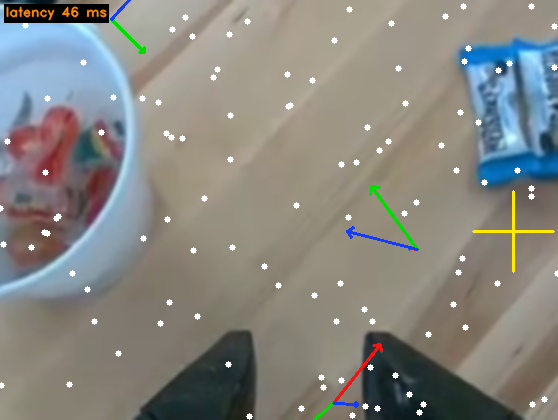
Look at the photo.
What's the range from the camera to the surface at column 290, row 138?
approximately 41.3 cm
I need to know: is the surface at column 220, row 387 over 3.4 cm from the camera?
yes
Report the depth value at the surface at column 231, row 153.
approximately 41.2 cm
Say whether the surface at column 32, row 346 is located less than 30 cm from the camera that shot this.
no
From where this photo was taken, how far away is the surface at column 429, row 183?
approximately 40.1 cm
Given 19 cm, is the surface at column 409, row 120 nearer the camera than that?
no
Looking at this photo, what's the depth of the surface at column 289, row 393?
approximately 36.6 cm
